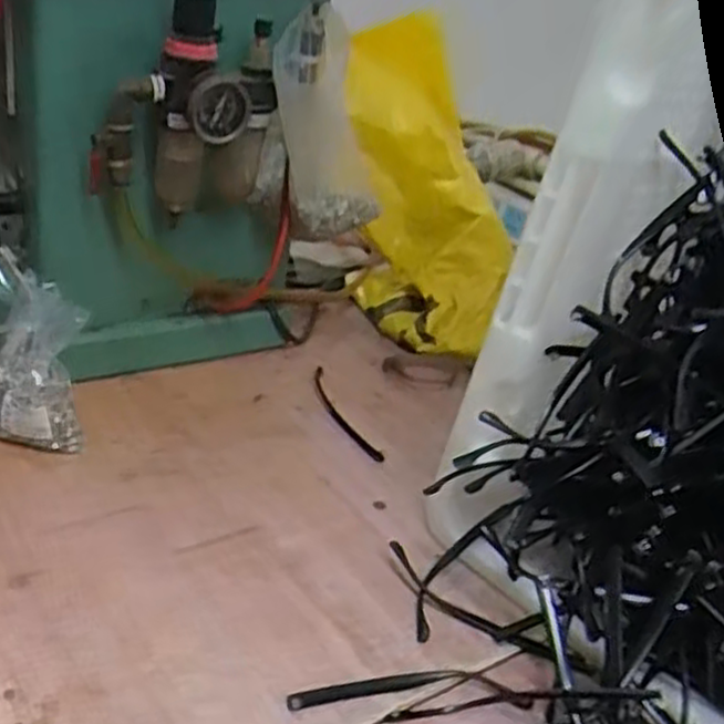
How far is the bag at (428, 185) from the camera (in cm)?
81.5
